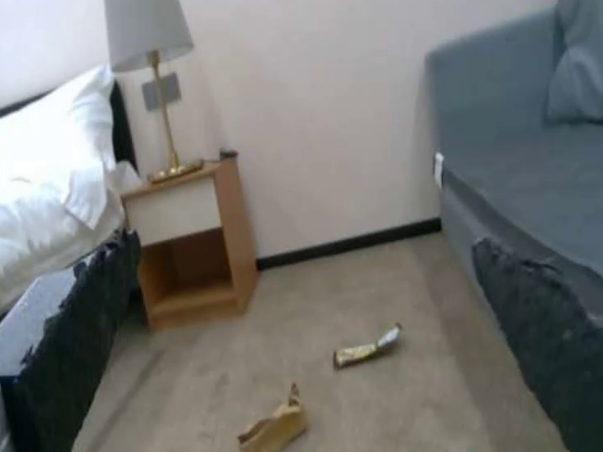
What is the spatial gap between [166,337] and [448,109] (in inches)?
50.04

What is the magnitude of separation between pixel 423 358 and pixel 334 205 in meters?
0.843

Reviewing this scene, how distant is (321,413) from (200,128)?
1.221 metres

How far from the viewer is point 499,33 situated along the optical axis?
151.2 centimetres

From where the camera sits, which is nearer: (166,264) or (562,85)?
(562,85)

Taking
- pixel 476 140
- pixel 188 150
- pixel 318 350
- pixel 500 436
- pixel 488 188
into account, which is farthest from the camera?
pixel 188 150

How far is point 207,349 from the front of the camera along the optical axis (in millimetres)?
1368

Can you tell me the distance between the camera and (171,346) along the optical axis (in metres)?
1.437

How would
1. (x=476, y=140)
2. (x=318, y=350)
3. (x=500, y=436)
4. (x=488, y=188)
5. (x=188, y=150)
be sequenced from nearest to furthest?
(x=500, y=436)
(x=488, y=188)
(x=318, y=350)
(x=476, y=140)
(x=188, y=150)

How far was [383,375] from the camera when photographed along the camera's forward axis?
1054mm

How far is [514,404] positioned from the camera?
2.889ft

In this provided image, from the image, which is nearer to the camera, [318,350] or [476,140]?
[318,350]

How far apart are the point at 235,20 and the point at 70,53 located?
793 mm

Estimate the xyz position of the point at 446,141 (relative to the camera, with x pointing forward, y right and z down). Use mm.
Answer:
(1580, 548, -242)

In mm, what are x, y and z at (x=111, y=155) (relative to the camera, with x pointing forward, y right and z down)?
(1665, -824, -227)

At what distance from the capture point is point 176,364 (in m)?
1.325

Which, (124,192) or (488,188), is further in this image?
(124,192)

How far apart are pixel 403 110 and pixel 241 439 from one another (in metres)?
1.267

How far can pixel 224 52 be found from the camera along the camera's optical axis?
1.769 meters

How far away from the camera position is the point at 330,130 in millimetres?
1781

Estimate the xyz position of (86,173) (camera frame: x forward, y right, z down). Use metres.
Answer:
(1.302, -0.732, -0.135)

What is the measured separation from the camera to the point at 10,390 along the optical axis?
6.5 cm

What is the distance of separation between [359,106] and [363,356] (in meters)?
0.916
